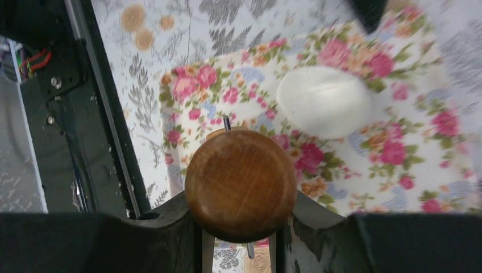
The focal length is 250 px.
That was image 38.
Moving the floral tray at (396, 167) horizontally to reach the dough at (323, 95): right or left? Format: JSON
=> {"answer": "left"}
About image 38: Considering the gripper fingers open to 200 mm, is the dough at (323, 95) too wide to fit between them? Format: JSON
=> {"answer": false}
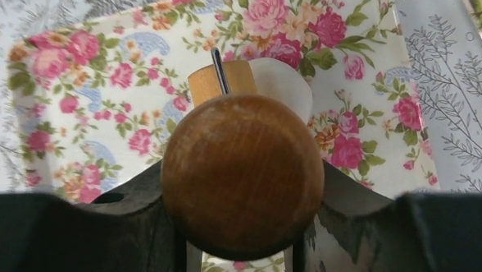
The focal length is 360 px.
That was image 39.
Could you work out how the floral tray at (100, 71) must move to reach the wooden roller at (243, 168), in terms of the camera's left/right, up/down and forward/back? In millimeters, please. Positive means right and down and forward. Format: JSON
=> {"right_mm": 114, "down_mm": 29, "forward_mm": -209}
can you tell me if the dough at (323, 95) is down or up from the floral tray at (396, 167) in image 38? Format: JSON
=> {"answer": "up"}
